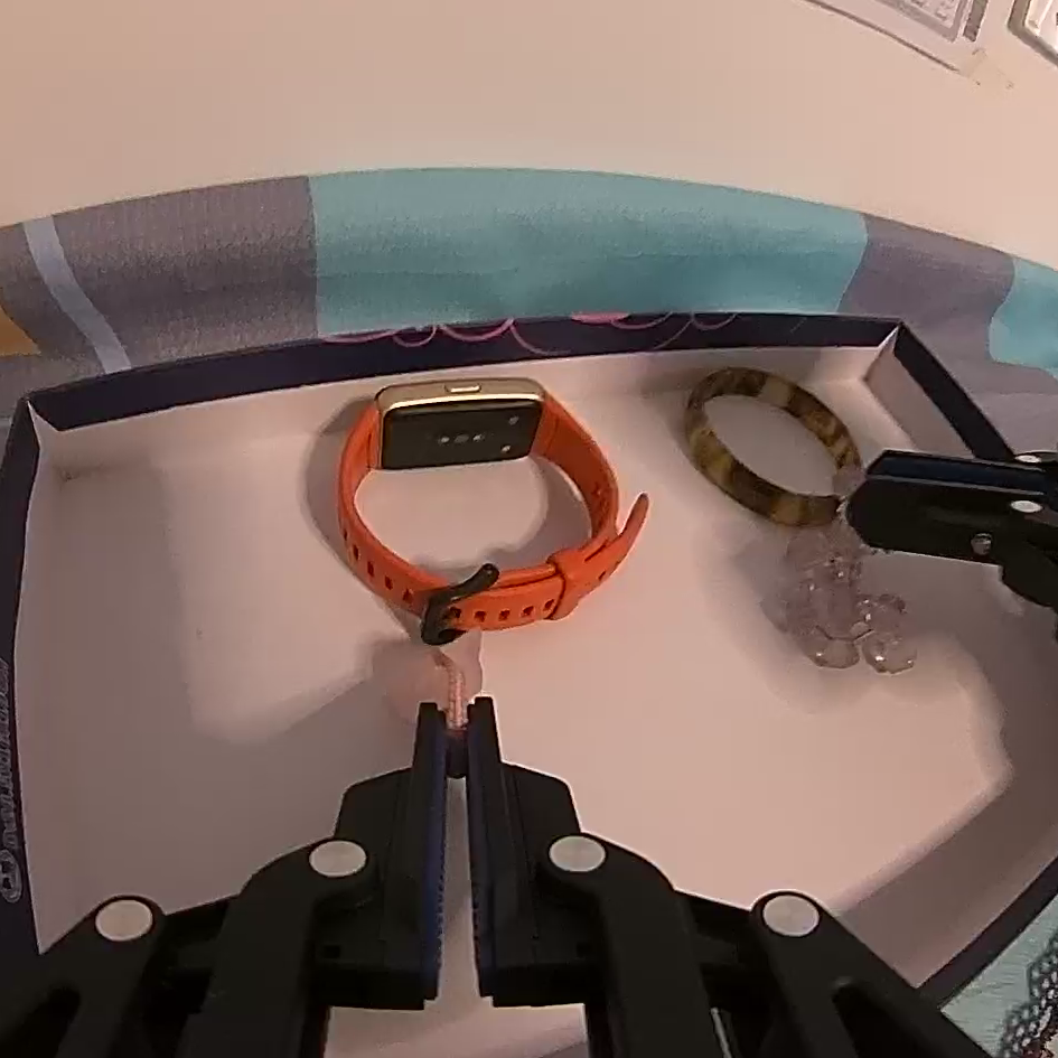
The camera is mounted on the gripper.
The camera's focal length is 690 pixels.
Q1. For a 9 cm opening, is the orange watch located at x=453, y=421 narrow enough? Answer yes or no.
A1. Yes

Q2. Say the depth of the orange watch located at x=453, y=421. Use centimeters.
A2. 16.7

